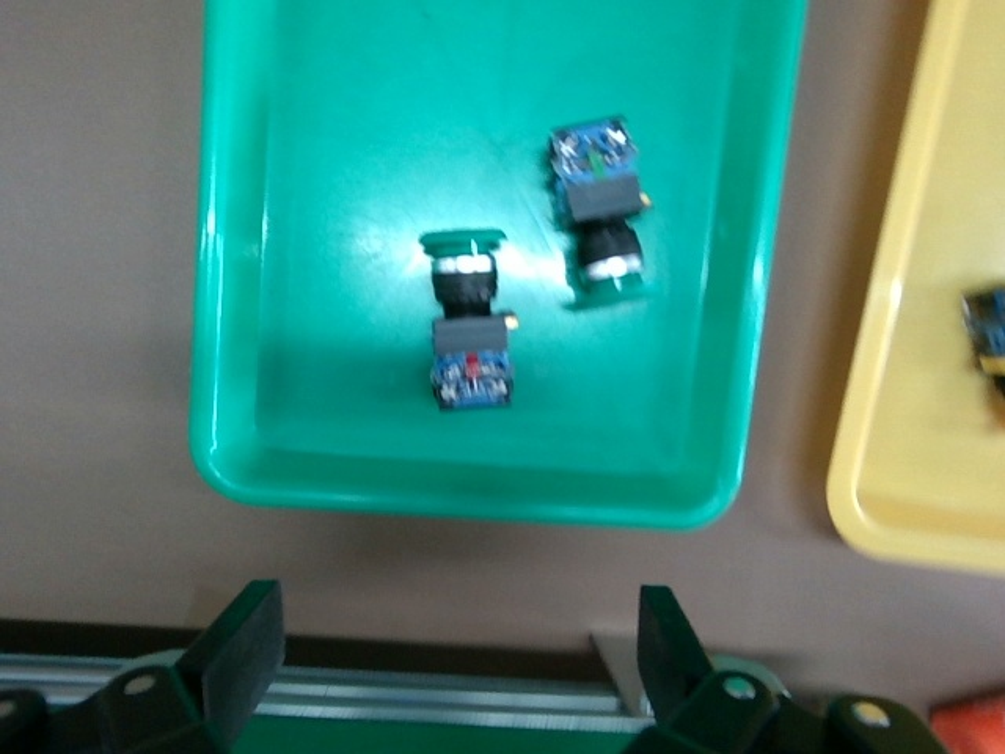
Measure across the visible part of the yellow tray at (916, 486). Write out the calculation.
Actual span ≈ 22.9 cm
Edges: (916, 76), (916, 561)
Span in the image = 561 - 76 = 485 px
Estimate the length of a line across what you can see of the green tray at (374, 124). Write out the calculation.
Actual span ≈ 25.2 cm
Edges: (199, 242), (768, 265)
Span in the image = √((768 - 199)² + (265 - 242)²) = 569 px
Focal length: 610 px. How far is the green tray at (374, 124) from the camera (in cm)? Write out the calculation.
Depth = focal length × actual span / span in the image = 610 × 25.2 / 569 = 27.0 cm
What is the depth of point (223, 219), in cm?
26.0
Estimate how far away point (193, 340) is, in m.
0.262
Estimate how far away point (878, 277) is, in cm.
27.8
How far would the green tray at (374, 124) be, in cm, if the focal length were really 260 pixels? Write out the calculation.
Depth = focal length × actual span / span in the image = 260 × 25.2 / 569 = 11.5 cm
